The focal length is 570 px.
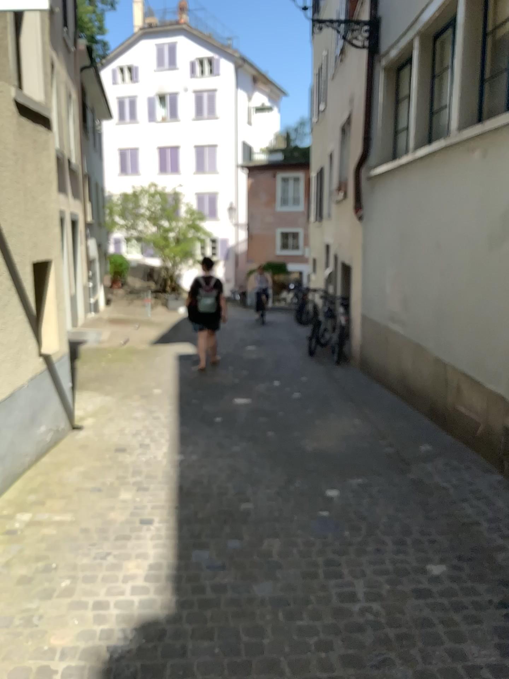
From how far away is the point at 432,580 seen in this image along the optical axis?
2.70 meters

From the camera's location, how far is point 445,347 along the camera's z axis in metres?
4.87

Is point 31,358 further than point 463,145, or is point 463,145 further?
point 463,145

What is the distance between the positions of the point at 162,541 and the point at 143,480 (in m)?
0.93

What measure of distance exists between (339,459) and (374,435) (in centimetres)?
68

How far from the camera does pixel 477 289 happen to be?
14.1 ft

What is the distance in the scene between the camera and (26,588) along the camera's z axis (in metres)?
2.58

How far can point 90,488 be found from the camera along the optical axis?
3.77m

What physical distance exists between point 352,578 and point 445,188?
3270 mm

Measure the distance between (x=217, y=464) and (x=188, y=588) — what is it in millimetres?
1674

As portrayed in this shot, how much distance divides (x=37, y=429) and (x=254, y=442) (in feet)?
5.60

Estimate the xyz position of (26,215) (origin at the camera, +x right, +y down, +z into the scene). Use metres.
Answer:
(-1.70, -0.91, 4.26)

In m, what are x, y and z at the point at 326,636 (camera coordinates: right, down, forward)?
(0.28, 1.19, 2.29)

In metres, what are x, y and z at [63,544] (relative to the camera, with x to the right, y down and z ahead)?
(-1.00, 1.08, 3.00)

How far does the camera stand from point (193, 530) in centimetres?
316

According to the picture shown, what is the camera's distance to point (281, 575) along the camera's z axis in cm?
271

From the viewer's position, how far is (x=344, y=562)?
285cm

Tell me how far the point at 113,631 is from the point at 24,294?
249cm

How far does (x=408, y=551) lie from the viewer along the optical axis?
2961 mm
